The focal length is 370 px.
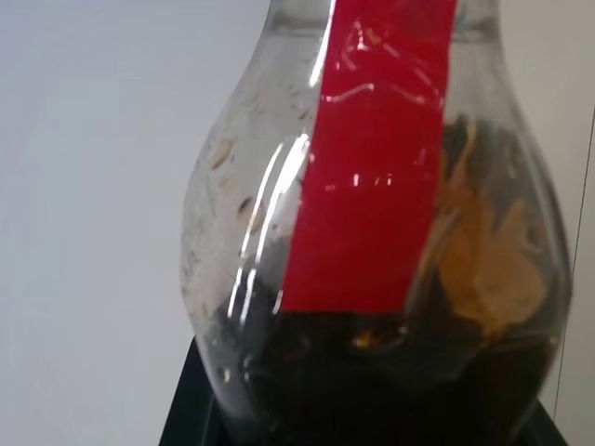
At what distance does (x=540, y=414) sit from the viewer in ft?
0.209

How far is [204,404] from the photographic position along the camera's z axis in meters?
0.061

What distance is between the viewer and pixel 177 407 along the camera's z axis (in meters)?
0.060
